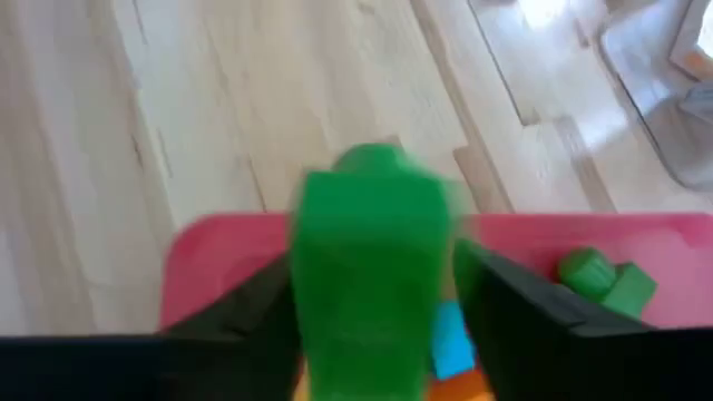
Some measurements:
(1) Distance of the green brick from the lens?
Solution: The depth is 7.6 cm.
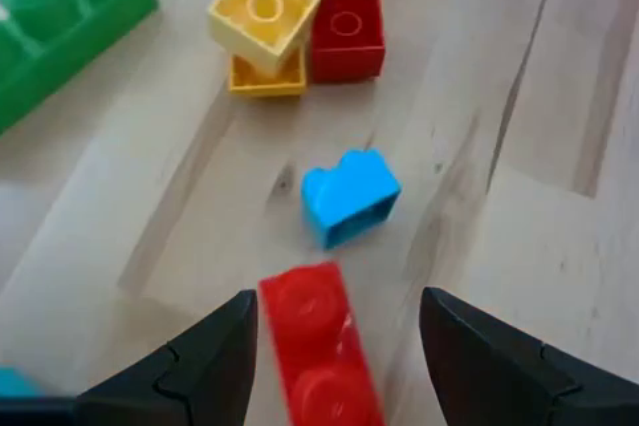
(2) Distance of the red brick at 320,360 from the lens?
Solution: The depth is 13.7 cm.
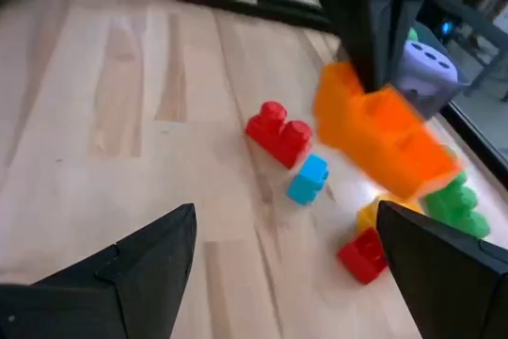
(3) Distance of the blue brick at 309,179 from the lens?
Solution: The depth is 26.1 cm.
